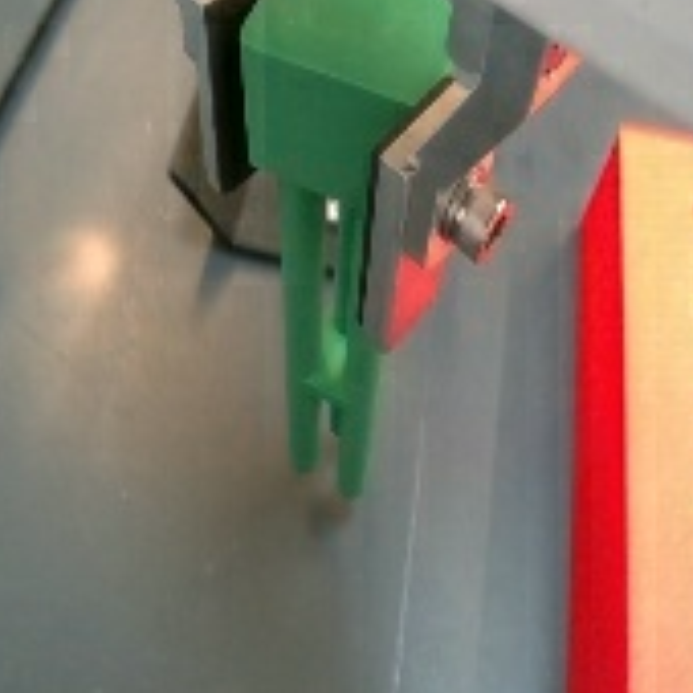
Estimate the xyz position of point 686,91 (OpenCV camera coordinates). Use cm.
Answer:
(3.3, -1.9, 6.5)

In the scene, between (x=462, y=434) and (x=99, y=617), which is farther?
(x=462, y=434)

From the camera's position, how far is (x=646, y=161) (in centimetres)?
28.8

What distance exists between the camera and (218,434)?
0.27 m

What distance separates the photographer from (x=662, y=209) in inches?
10.87

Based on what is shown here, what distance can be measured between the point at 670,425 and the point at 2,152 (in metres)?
0.33

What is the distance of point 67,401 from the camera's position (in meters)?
0.27

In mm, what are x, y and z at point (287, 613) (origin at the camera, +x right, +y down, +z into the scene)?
(-23, 77, 242)

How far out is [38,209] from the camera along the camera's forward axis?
316 mm

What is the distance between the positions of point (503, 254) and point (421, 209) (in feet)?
0.72

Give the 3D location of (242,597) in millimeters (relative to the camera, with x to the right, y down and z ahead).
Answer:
(-40, 73, 243)

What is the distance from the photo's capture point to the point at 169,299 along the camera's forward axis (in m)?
0.30

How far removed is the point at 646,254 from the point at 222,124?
0.615 feet

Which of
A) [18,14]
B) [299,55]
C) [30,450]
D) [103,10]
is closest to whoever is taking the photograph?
[299,55]

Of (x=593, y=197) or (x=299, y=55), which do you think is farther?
(x=593, y=197)

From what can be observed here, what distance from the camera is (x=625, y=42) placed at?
66mm

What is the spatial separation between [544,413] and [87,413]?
201 mm

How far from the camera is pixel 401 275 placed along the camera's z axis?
0.434 feet

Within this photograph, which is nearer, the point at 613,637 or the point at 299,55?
the point at 299,55

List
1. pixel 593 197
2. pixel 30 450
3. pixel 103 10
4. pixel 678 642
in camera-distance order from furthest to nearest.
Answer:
pixel 103 10 > pixel 593 197 > pixel 30 450 > pixel 678 642

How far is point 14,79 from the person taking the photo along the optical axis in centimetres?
35.3

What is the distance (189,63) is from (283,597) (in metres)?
0.25

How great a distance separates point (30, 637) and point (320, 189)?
0.18 m
